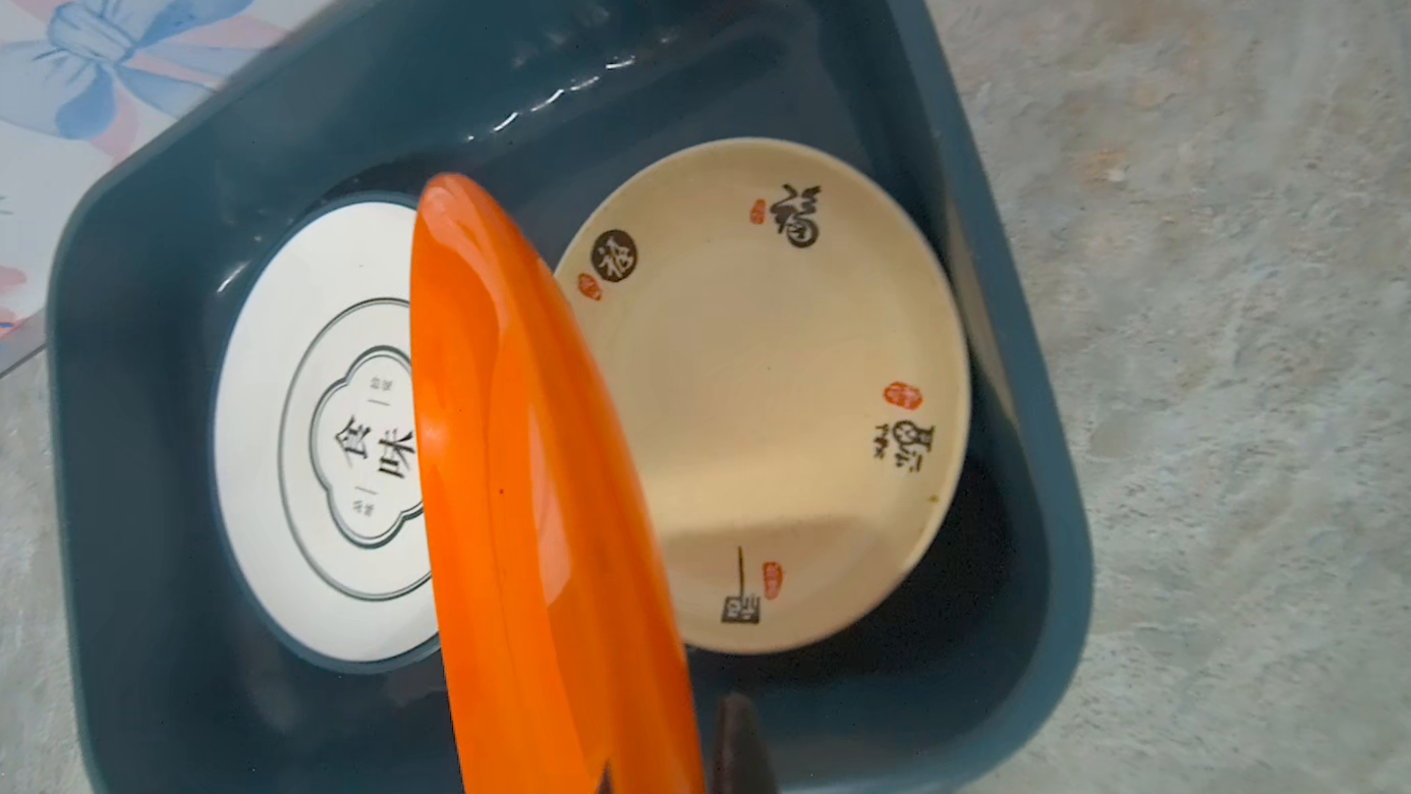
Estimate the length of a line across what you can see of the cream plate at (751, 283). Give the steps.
True span ≈ 14.5 cm
Edges: (704, 144), (869, 611)
Span in pixels = sqrt((869 - 704)^2 + (611 - 144)^2) = 495 px
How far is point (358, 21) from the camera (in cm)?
23.0
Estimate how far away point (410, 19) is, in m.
0.23
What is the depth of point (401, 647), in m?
0.26
